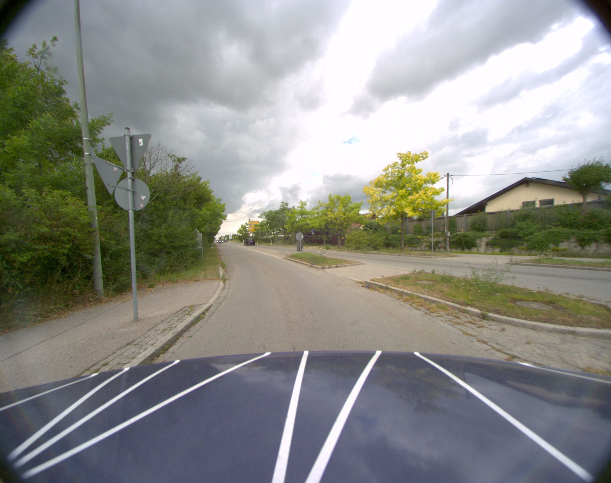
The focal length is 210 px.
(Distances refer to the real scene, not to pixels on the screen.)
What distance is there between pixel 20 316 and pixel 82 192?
2783mm

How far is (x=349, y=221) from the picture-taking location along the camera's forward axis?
74.9ft

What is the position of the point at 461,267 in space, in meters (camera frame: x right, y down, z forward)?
(6.66, 1.02, 9.25)

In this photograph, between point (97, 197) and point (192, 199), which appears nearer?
point (97, 197)

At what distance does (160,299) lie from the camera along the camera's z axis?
19.4 ft

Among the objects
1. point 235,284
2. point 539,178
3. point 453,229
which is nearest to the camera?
point 235,284

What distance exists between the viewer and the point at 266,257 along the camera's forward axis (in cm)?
1719

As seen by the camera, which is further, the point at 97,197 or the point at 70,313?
the point at 70,313

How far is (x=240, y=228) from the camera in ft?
259

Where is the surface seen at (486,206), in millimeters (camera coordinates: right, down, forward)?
(25971, -5430, 30993)

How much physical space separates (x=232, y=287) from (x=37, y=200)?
15.9 ft

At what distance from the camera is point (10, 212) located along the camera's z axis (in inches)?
148

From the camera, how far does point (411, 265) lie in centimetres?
1038

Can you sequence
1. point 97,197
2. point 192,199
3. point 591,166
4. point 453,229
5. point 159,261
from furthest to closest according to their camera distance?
point 453,229 → point 591,166 → point 192,199 → point 159,261 → point 97,197

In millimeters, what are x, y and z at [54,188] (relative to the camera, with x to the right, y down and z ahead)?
(-5896, -1287, 5024)

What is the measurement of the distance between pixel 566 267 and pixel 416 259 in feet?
18.0

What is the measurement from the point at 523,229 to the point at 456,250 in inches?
166

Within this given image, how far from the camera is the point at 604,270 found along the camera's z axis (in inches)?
291

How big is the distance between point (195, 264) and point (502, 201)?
38.1 metres

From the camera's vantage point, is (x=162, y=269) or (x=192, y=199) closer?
(x=162, y=269)

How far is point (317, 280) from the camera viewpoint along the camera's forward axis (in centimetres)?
774

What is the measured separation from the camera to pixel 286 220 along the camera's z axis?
3823cm

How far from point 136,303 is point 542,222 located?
2178 centimetres
